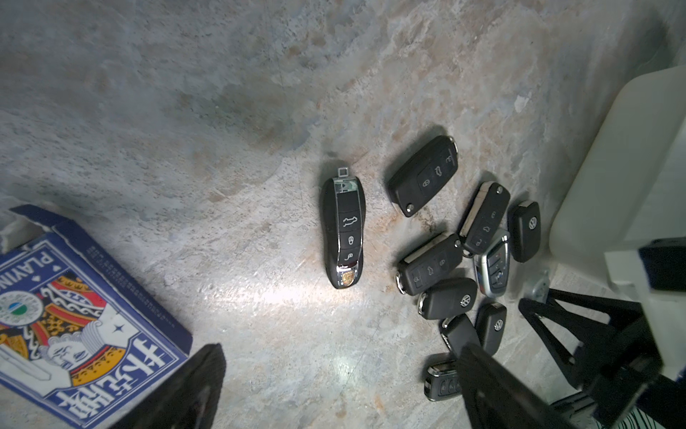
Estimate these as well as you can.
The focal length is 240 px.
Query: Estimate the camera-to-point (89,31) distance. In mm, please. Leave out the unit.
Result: 106
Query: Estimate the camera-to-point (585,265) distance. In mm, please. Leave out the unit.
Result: 266
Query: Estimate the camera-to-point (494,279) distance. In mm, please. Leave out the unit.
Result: 250
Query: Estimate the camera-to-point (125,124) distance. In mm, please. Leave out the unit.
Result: 118
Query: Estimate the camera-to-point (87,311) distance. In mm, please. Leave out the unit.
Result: 114
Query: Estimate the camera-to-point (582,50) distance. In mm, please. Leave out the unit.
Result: 236
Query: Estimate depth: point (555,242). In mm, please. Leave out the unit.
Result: 288
